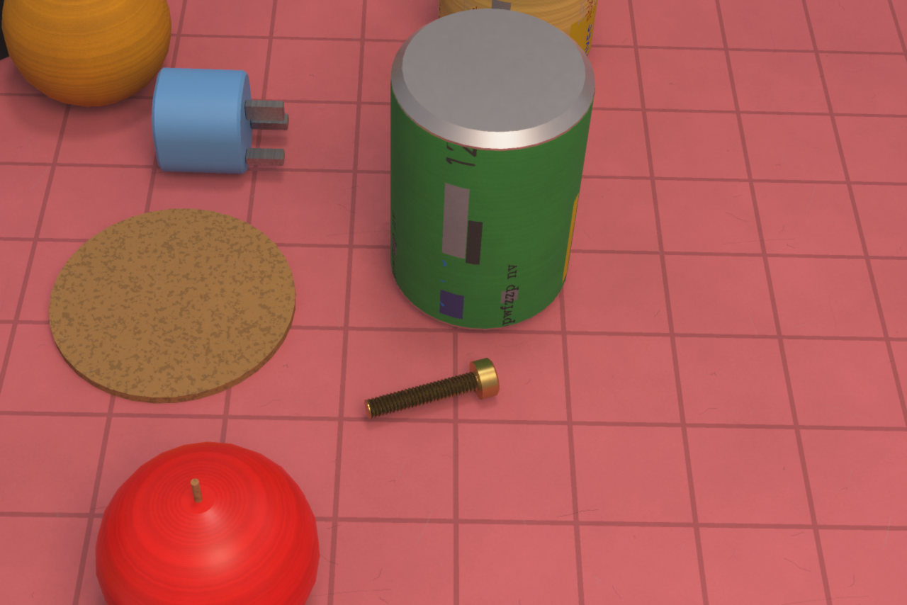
<question>how long the can at (486,165) in real life
Report lengths in inches. Number only.</question>
<answer>5.0</answer>
<question>The can at (486,165) — how wide is it in reality, in inches? Number only.</question>
<answer>2.8</answer>
<question>Ignore everything else; how wide is the coaster, in inches? Number only.</question>
<answer>3.9</answer>
<question>I need to know which of the can at (486,165) and the coaster is farther from the camera.</question>
<answer>coaster</answer>
<question>Please determine how far apart the bolt at (438,389) and the can at (486,165) are. Report lengths in inches. Number only.</question>
<answer>3.7</answer>
